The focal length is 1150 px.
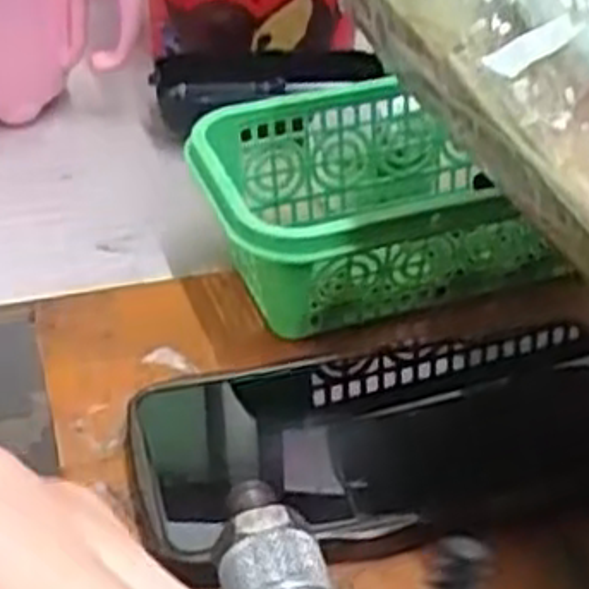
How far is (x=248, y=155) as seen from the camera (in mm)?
451

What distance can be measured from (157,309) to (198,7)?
0.170 m

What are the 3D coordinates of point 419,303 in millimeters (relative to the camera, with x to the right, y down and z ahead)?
(46, 3, 433)

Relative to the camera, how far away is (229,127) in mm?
441

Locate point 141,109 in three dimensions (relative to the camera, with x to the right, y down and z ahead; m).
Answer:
(-0.074, -0.090, 0.554)

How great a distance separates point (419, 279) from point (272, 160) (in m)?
0.080

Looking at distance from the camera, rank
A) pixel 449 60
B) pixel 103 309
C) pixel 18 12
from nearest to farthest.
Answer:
pixel 449 60 < pixel 103 309 < pixel 18 12

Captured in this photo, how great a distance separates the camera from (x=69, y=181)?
0.514 metres

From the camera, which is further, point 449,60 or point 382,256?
point 382,256

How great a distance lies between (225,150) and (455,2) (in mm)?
136

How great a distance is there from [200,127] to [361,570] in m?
0.182

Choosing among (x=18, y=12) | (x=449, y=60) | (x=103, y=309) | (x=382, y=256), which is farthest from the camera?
(x=18, y=12)

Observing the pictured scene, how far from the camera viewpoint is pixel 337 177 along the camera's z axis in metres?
0.471

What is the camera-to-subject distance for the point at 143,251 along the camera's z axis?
0.475 meters

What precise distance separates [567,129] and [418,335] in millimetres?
153

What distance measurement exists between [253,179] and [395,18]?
12.8 cm

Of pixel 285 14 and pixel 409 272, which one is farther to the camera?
pixel 285 14

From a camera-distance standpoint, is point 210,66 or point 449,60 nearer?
point 449,60

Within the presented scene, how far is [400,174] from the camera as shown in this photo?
481 mm

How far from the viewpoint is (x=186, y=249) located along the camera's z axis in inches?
18.58

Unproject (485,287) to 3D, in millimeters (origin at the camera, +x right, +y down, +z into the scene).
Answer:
(72, -3, 439)

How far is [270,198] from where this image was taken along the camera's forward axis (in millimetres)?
465

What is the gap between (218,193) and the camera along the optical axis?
0.379 meters
